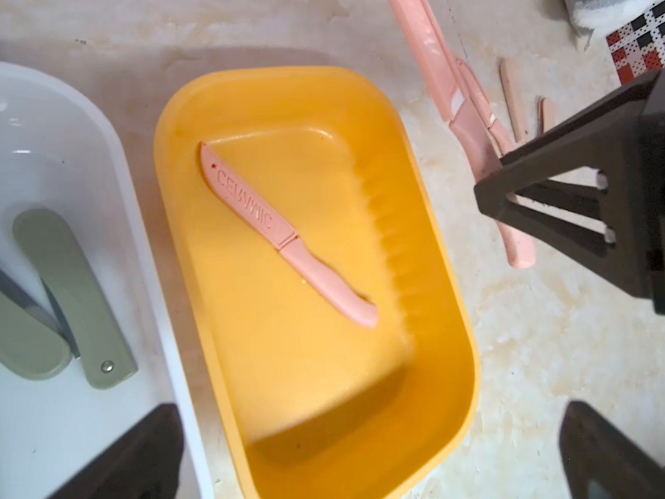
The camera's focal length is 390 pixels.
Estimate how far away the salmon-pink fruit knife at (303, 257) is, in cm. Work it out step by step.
Actual size ~ 16.9 cm
Edges: (200, 159), (375, 326)
Size in pixels = sqrt((375 - 200)**2 + (326 - 159)**2) = 242 px
Depth = focal length * actual size / size in pixels = 390 * 16.9 / 242 = 27.2 cm
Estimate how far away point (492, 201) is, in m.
0.19
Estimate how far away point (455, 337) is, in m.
0.28
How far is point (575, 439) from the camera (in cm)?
8.8
